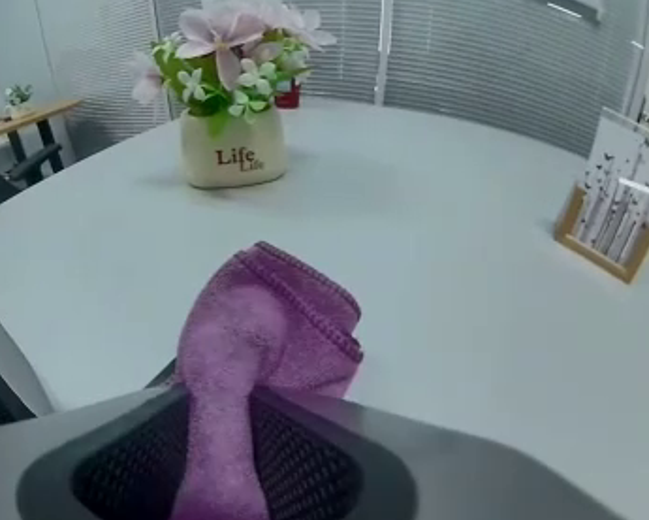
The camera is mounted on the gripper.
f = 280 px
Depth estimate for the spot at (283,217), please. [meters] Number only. 0.26
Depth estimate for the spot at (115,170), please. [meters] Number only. 0.31
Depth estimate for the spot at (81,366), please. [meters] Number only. 0.11
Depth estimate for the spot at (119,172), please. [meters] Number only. 0.31
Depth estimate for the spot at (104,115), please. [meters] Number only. 1.39
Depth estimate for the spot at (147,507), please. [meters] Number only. 0.06
